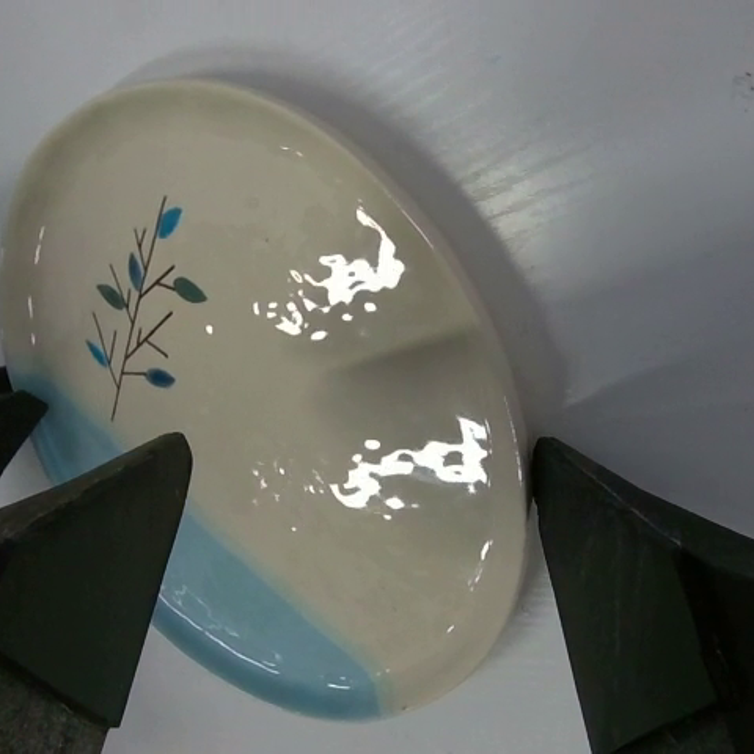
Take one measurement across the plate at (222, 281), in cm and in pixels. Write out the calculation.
Physical size ≈ 20.1 cm
Opposite edges: (71, 116), (472, 669)
Apparent size = √((472 - 71)² + (669 - 116)²) = 683 px
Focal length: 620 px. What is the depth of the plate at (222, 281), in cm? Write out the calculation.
Depth = focal length × physical size / apparent size = 620 × 20.1 / 683 = 18.2 cm
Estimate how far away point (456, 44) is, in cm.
12.7
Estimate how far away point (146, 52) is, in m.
0.170
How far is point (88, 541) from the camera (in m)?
0.100
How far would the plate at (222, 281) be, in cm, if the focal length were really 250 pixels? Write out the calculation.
Depth = focal length × physical size / apparent size = 250 × 20.1 / 683 = 7.4 cm
